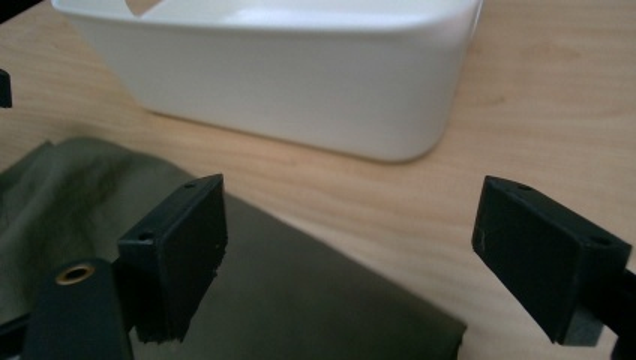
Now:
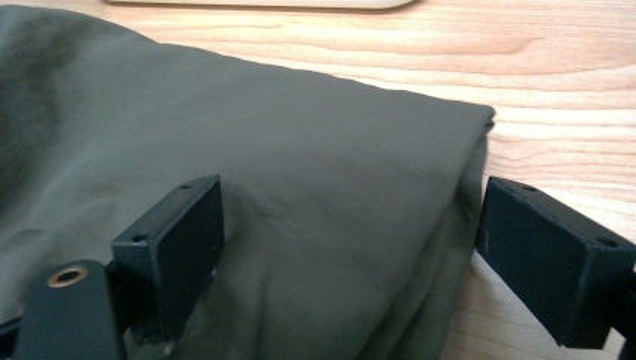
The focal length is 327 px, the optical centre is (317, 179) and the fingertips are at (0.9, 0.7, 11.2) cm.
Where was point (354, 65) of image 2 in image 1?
[356, 220]
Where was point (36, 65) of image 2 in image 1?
[81, 207]
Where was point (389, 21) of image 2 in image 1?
[392, 174]
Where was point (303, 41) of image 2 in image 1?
[314, 184]
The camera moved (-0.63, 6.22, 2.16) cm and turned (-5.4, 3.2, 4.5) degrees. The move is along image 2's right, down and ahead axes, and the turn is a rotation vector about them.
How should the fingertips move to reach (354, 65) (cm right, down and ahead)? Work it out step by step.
In image 1: (356, 220)
Lens distortion: small
With the camera's turn undone = (356, 220) rotated by (5.4, -3.2, -4.5) degrees = (339, 186)
Shift in y = 186 - 65 = 121 px
Pixels from centre = 186 - 179 = 7 px
Depth = (focal length * move down - pixels from centre * move ahead) / shift = (327 * 6.22 - 7 * 2.16) / 121 = (2033.94 - 15.12) / 121 = 2018.82 / 121 = 16.7 cm
Right of the camera = (x - centre x) * depth / focal length = (354 - 317) * 16.7 / 327 = 1.9 cm
Down from the camera = (y - centre y) * depth / focal length = (65 - 179) * 16.7 / 327 = -5.8 cm
From the fingertips = (right, down, depth) - fingertips = (1.9, -5.8, 16.7) - (0.9, 0.7, 11.2) = (1.0, -6.5, 5.5) cm
Would the fingertips close on that exact spot? no
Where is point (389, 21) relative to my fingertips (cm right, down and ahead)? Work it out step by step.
In image 1: (392, 174)
Lens distortion: small
With the camera's turn undone = (392, 174) rotated by (5.4, -3.2, -4.5) degrees = (372, 138)
Shift in y = 138 - 21 = 117 px
Pixels from centre = 138 - 179 = -41 px
Depth = (focal length * move down - pixels from centre * move ahead) / shift = (327 * 6.22 - (-41) * 2.16) / 117 = (2033.94 - (-88.56)) / 117 = 2122.5 / 117 = 18.1 cm
Right of the camera = (x - centre x) * depth / focal length = (389 - 317) * 18.1 / 327 = 4.0 cm
Down from the camera = (y - centre y) * depth / focal length = (21 - 179) * 18.1 / 327 = -8.7 cm
From the fingertips = (right, down, depth) - fingertips = (4.0, -8.7, 18.1) - (0.9, 0.7, 11.2) = (3.1, -9.4, 6.9) cm
Would the fingertips close on that exact spot? no
